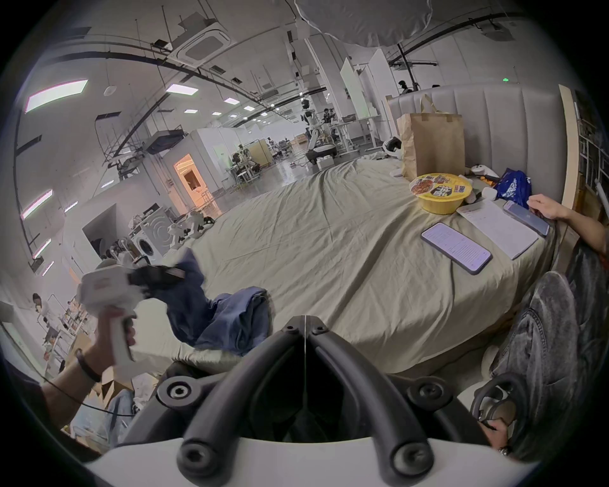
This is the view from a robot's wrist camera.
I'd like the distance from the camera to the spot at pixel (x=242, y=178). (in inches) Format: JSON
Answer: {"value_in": 234.7}
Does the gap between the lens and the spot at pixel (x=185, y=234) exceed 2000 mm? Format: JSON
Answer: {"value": false}
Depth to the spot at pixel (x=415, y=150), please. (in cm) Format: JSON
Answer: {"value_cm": 45.5}
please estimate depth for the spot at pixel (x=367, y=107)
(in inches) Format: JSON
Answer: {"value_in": 115.5}
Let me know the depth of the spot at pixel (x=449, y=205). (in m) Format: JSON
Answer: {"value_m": 0.354}
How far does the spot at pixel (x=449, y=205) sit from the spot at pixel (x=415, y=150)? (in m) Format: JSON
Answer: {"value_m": 0.225}
